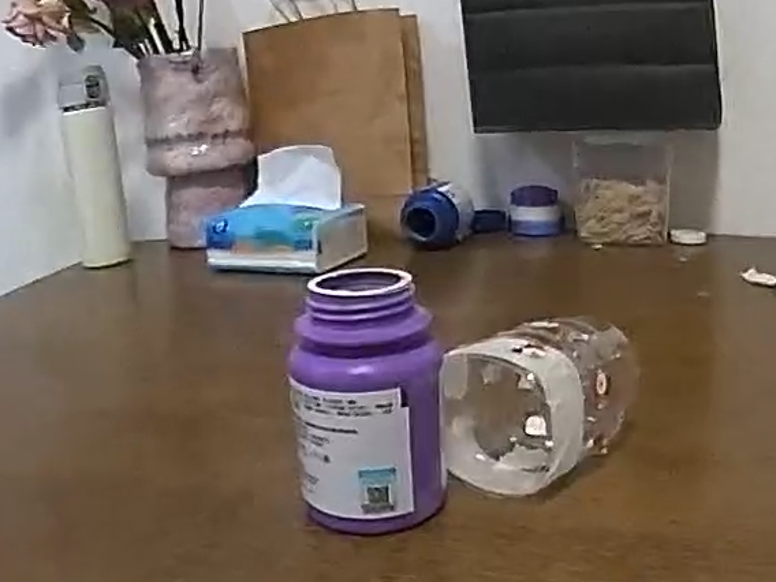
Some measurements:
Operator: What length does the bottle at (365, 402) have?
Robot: 111 mm
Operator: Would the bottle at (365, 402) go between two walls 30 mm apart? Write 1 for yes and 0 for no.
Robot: 0
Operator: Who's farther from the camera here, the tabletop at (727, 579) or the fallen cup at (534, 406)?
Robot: the fallen cup
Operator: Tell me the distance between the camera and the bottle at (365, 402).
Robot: 320 mm
